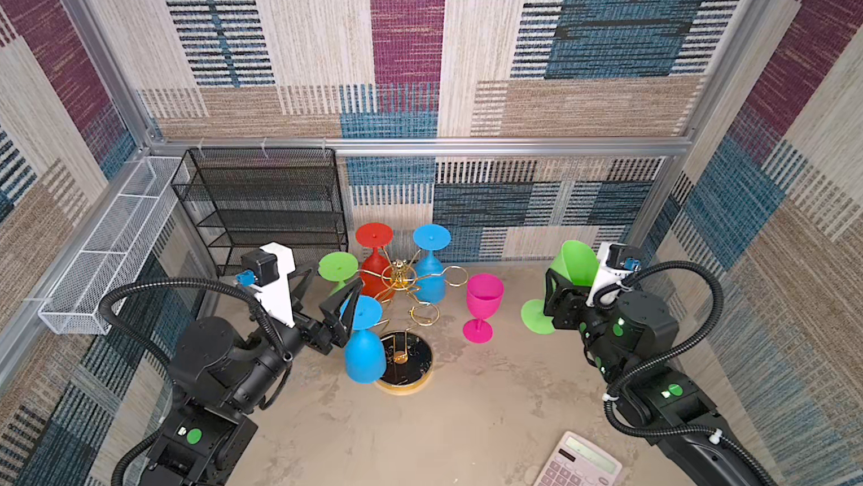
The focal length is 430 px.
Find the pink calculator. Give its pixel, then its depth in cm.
(575, 465), 85.3 cm
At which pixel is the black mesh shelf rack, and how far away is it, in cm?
(235, 200), 109.0 cm
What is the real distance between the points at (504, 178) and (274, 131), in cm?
55.3
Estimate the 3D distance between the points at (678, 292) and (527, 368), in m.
0.411
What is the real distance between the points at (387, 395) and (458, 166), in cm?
57.0
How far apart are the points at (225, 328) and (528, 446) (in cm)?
70.3
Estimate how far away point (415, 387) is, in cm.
99.2
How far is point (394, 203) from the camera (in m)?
1.112
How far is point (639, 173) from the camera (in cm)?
105.3
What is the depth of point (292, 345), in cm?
50.8
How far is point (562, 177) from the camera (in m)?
1.062
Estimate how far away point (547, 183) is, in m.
1.077
